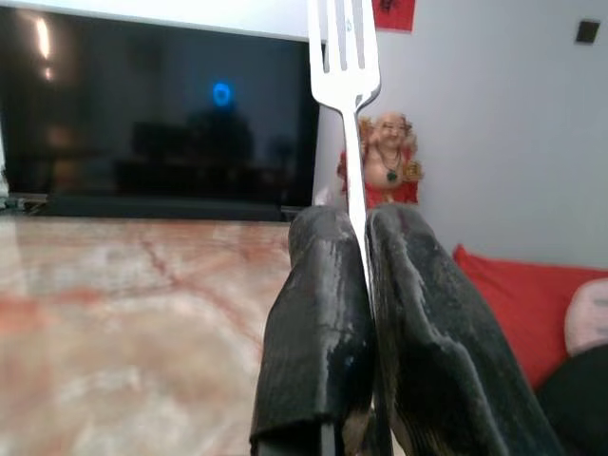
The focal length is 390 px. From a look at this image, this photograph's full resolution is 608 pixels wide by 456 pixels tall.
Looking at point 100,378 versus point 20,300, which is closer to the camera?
point 100,378

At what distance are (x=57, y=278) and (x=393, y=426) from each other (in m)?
0.58

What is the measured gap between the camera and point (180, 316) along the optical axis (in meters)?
0.45

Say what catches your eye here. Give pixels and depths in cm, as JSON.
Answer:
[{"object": "fork", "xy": [349, 86], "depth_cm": 12.0}]

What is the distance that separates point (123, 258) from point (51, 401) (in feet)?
1.07

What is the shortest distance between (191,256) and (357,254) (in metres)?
0.59

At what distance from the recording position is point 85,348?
0.37 meters

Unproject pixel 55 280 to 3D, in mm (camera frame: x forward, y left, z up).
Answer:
(511, 342, -70)

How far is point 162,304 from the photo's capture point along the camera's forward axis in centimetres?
47.0

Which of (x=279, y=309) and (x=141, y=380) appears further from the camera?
(x=141, y=380)

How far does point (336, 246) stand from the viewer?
7.6 centimetres

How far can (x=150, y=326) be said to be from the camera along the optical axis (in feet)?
1.38

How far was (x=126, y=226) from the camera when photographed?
0.80 metres

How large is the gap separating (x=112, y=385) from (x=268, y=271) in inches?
11.72

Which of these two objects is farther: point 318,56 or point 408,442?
point 318,56

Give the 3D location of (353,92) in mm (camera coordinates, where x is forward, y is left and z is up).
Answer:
(119, -14, 43)

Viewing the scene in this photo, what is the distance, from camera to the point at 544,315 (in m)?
0.81

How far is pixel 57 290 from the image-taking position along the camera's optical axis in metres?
0.48
